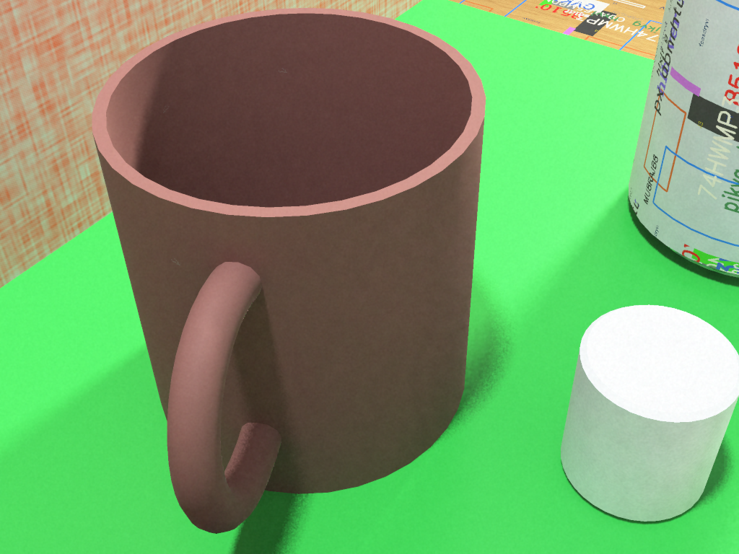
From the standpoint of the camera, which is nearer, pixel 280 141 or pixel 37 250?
pixel 280 141

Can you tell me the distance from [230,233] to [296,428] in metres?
0.058

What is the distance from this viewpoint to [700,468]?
0.215 m

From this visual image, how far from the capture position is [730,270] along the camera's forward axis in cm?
28.2

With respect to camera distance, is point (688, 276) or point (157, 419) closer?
point (157, 419)

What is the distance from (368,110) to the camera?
251 mm

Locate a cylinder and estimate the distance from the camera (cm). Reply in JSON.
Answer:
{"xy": [648, 410], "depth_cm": 20.0}

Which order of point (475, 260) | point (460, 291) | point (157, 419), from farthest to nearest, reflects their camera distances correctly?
1. point (475, 260)
2. point (157, 419)
3. point (460, 291)

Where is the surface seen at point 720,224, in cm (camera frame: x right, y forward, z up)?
(10.3, 27.4, 1.5)

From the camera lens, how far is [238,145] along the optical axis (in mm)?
257

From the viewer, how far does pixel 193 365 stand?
0.167m

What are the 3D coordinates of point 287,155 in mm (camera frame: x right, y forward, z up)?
(-23, 265, 34)

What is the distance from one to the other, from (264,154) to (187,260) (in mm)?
81

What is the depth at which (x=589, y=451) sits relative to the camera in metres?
0.219

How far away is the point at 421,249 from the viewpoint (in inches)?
7.63

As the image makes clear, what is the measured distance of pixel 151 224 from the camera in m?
0.188

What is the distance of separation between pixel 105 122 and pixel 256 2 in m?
0.156

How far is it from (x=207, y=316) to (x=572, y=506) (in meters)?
0.110
